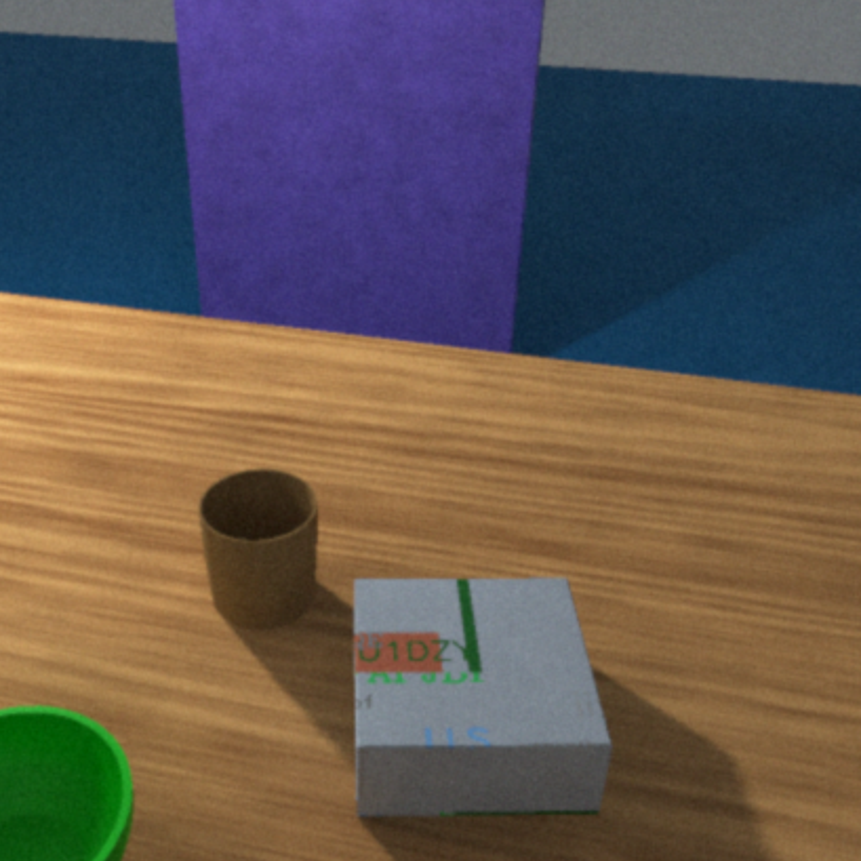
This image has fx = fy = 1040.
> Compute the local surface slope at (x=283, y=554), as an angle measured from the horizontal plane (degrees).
89
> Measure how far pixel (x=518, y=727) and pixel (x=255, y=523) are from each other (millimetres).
206
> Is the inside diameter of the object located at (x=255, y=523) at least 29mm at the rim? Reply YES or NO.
YES
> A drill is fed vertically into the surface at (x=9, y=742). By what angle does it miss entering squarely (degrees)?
75
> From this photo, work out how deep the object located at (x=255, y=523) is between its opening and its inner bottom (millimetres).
59
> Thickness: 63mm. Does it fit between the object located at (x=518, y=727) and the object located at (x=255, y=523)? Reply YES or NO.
NO
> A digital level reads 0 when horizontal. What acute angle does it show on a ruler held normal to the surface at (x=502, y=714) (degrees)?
90
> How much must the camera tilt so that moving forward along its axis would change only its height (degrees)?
56
